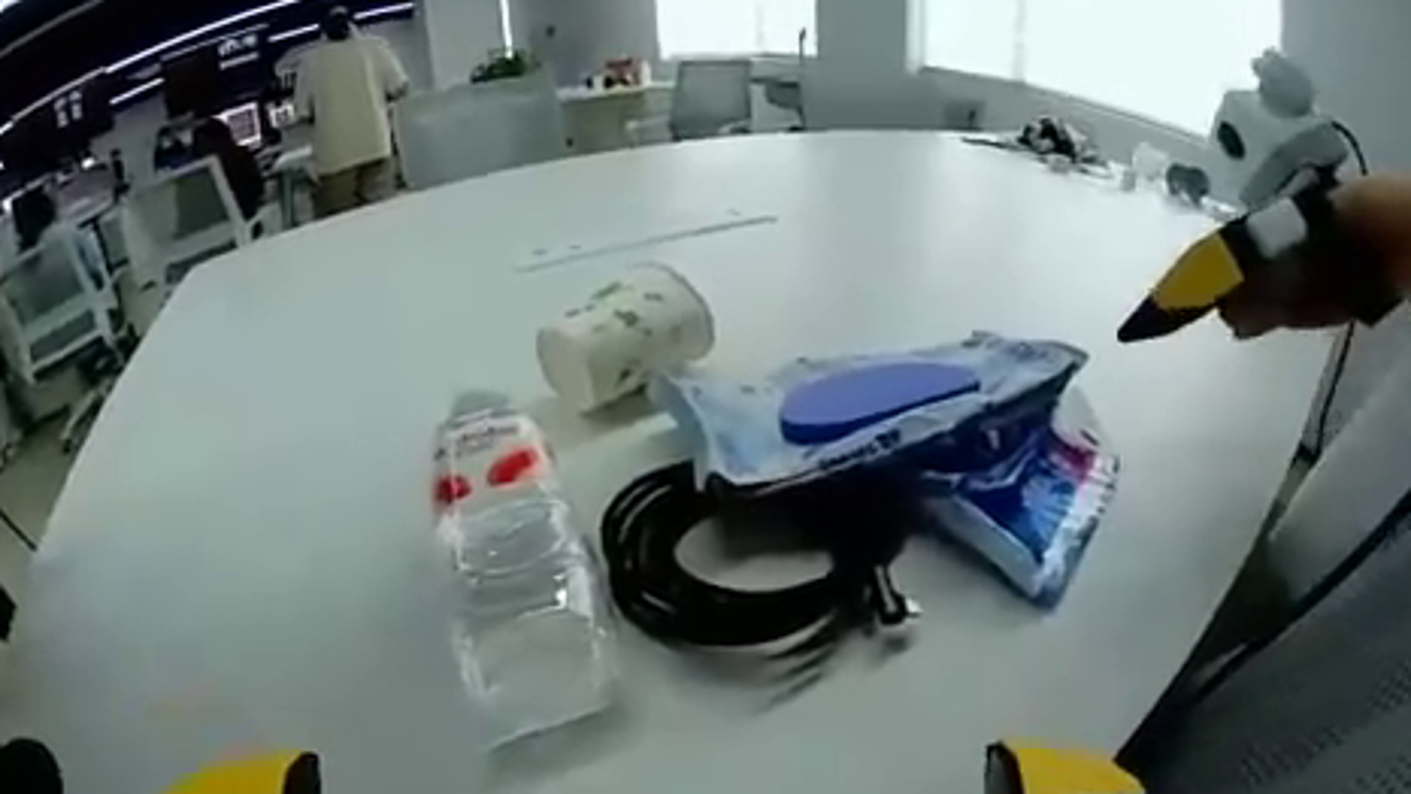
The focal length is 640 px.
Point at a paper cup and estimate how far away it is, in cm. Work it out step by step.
Pixel: (625, 331)
Edge pixels: (546, 381), (699, 294)
Size in pixels = sqrt((699 - 546)^2 + (381 - 294)^2) = 176 px
Real size ≈ 9.8 cm
Depth = focal length * real size / size in pixels = 640 * 9.8 / 176 = 35.6 cm
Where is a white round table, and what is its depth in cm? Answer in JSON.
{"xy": [270, 422], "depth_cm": 38.5}
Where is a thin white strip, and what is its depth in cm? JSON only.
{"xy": [640, 240], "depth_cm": 61.4}
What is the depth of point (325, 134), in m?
2.196
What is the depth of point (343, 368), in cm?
44.2
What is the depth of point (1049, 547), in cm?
23.7
